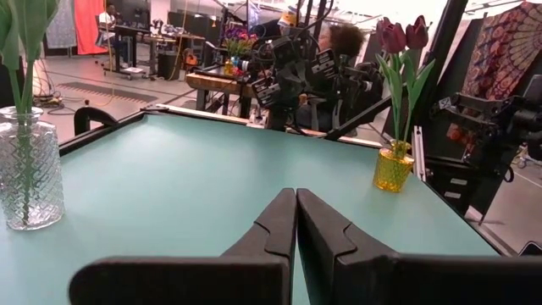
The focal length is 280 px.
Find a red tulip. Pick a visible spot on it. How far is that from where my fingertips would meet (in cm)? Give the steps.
Where the fingertips would meet: pixel (298, 202), depth ~ 11.0 cm
Red tulip: pixel (417, 30), depth ~ 43.7 cm
Forward = object depth - fingertip depth = 43.7 - 11.0 = 32.7 cm
Right of the fingertips ~ 22.2 cm
Down from the fingertips ~ -21.8 cm
Total distance = sqrt(forward**2 + right**2 + down**2) = sqrt(32.7**2 + 22.2**2 + (-21.8)**2) = 45.1 cm
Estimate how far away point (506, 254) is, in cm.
41.7
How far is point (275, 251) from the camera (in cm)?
6.0
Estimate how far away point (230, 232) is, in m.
0.370
